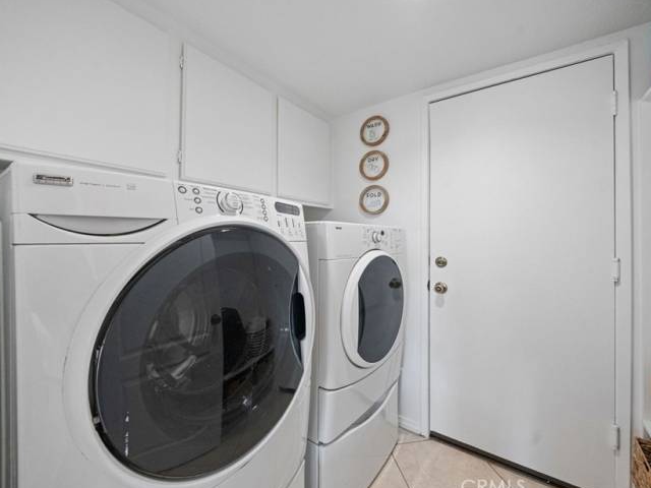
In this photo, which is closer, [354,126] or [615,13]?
[615,13]

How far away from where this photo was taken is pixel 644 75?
123 centimetres

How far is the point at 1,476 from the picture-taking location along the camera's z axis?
2.04 feet

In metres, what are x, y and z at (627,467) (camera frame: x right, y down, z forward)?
(1.36, 1.00, 1.24)

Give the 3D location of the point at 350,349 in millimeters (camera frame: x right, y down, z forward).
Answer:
(108, 441, 1196)

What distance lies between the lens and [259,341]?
32.9 inches

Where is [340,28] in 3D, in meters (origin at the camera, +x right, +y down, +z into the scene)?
(0.07, -0.99, 1.30)

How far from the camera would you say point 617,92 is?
1272mm

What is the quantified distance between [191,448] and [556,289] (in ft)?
5.45

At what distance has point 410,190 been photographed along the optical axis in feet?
6.12

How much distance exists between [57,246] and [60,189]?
0.35 feet

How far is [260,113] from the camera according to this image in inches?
63.8

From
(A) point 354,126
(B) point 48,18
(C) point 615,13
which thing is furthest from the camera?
(A) point 354,126

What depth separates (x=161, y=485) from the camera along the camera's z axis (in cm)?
65

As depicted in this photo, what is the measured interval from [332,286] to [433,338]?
0.99 metres

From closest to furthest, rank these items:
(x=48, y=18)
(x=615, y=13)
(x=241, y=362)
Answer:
(x=241, y=362), (x=48, y=18), (x=615, y=13)

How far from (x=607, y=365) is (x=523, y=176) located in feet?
3.20

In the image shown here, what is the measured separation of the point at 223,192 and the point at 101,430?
568 millimetres

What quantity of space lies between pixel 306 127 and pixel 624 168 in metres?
1.70

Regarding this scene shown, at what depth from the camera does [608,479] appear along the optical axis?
50.1 inches

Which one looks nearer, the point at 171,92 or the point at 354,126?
the point at 171,92

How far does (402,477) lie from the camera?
4.82 ft

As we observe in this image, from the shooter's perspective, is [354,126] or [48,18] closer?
[48,18]
